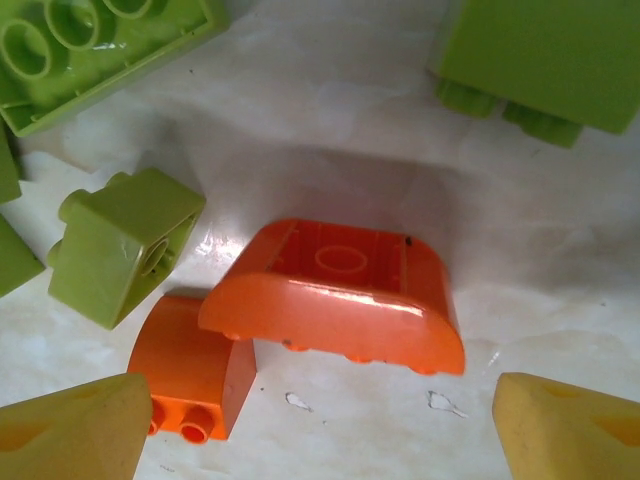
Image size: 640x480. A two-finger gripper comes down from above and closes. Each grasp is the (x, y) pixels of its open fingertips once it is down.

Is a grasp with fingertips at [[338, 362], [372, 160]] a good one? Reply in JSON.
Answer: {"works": true}

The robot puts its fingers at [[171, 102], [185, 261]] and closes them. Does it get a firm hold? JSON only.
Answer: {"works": false, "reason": "slips"}

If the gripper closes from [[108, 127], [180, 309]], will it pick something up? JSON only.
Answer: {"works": true}

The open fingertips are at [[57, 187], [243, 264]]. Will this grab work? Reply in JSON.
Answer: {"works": false, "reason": "blocked"}

